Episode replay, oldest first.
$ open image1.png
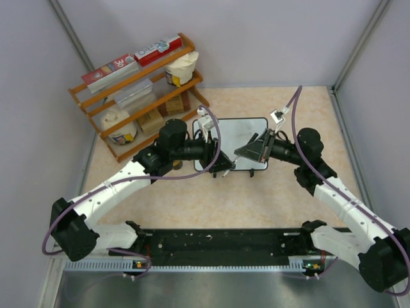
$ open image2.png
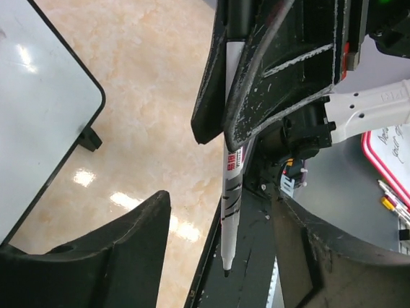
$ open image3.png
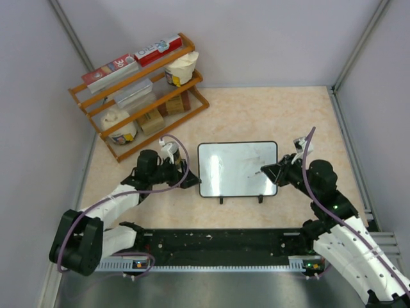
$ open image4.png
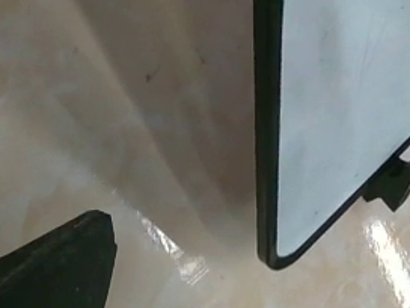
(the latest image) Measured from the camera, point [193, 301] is 8.8 inches away.
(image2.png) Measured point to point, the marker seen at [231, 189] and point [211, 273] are 12.4 inches apart.
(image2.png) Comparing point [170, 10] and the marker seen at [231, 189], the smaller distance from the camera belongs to the marker seen at [231, 189].
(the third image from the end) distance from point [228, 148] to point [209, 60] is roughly 1.8 inches
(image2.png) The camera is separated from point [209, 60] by 5.3 inches.
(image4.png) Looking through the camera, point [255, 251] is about 9.4 inches away.
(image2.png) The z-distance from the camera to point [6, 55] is 10.8 inches.
